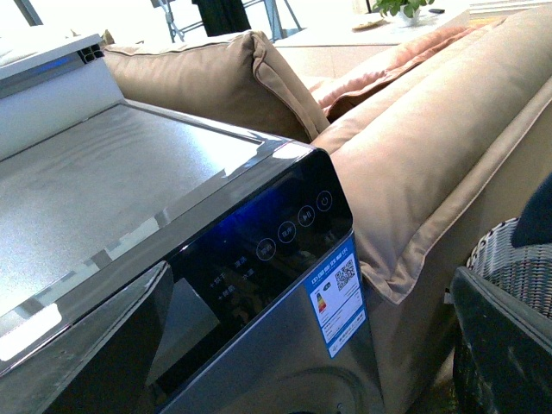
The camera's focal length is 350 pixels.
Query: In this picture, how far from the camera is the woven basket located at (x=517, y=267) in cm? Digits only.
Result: 76.0
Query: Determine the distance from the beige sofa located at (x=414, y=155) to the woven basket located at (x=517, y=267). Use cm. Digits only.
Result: 49.0
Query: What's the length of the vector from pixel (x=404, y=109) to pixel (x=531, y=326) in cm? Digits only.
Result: 56.3
